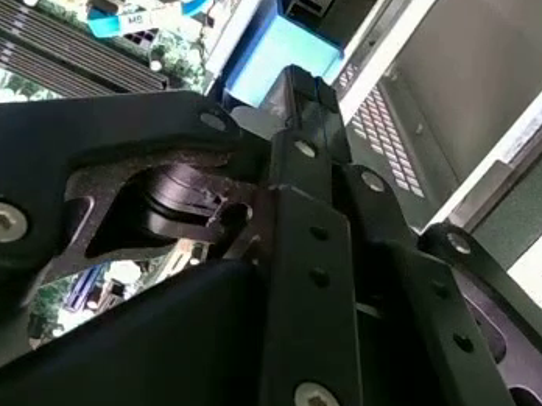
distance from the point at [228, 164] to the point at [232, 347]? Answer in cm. The distance is about 4.5 cm.
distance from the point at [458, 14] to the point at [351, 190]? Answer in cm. The distance is about 19.0 cm.
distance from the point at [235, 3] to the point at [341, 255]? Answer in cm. The distance is about 10.4 cm.
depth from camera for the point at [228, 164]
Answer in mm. It's 115 mm away.
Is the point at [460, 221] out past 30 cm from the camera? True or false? false
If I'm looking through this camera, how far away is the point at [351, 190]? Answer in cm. Its depth is about 12.0 cm.
